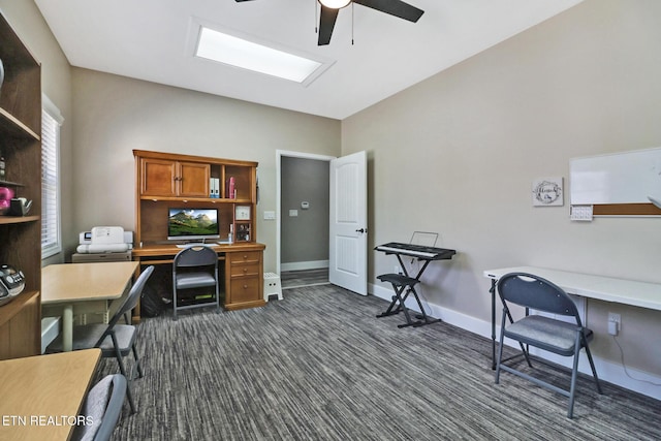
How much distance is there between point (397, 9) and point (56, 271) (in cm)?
334

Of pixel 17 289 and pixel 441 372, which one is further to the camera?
pixel 441 372

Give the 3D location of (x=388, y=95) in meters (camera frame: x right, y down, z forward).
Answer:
(0.81, -1.74, 4.30)

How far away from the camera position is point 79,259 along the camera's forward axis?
3.20 m

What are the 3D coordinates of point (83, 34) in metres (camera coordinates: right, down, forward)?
(-2.35, -1.77, 2.94)

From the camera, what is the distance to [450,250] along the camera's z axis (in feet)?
10.9

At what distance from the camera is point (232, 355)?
2711 millimetres

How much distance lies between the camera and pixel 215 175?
4.32 metres

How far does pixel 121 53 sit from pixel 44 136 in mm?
1149

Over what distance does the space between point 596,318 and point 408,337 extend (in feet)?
5.01

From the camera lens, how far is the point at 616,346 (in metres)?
2.28

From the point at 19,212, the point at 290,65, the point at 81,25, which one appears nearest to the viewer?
the point at 19,212

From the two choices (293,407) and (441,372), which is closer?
(293,407)

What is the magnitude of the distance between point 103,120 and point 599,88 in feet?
16.3

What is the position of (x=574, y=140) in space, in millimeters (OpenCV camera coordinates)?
(1973, -643, 2496)

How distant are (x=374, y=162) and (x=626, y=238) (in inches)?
119

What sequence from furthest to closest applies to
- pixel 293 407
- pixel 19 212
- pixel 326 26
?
1. pixel 326 26
2. pixel 293 407
3. pixel 19 212

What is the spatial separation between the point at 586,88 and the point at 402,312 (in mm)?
2847

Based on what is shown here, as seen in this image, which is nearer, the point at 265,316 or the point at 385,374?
the point at 385,374

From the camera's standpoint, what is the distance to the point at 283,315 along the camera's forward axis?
3.77 meters

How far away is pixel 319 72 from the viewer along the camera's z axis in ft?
11.9

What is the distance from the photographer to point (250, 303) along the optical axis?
13.3 ft

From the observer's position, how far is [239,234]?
441 cm
